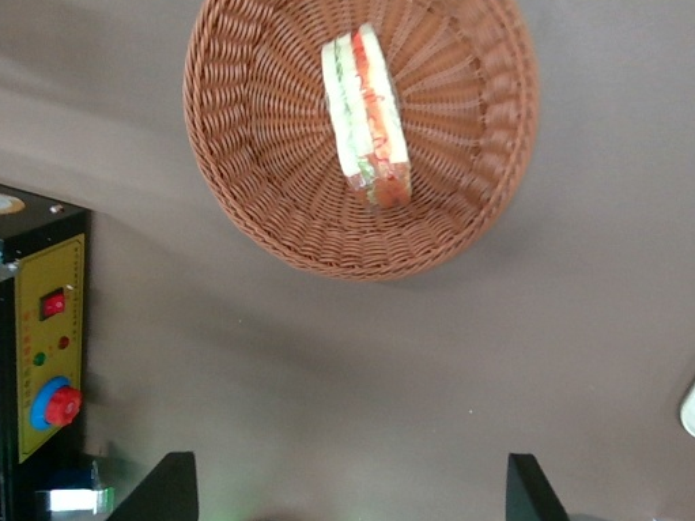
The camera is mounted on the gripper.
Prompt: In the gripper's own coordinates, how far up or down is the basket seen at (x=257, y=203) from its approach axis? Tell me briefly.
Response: The gripper should go 7.8 centimetres up.

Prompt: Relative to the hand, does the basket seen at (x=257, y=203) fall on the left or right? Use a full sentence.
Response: To bring the tool in line with the basket seen at (x=257, y=203), nudge it left.

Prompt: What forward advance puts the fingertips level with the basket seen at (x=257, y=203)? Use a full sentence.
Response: Counting only the direction the gripper points, the basket seen at (x=257, y=203) is ahead of the jaw tips by 34.2 centimetres.

